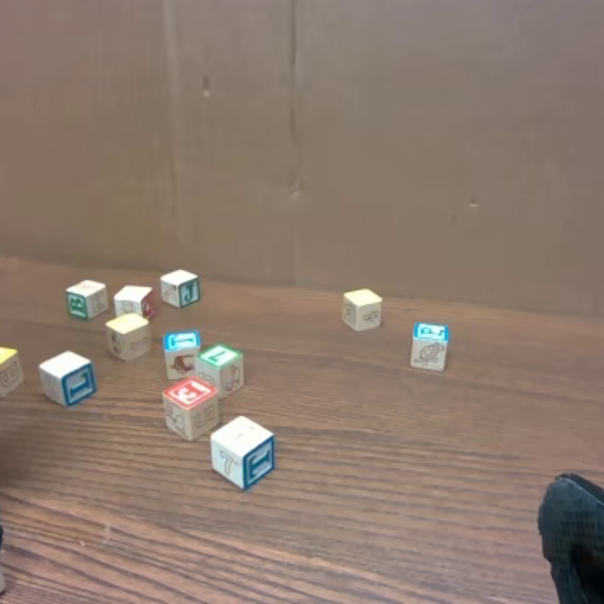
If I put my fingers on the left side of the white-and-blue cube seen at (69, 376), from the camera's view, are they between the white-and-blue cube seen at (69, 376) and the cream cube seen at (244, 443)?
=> no
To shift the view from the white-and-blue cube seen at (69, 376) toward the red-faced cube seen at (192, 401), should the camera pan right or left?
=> right
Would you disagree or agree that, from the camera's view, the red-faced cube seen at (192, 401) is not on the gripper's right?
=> agree
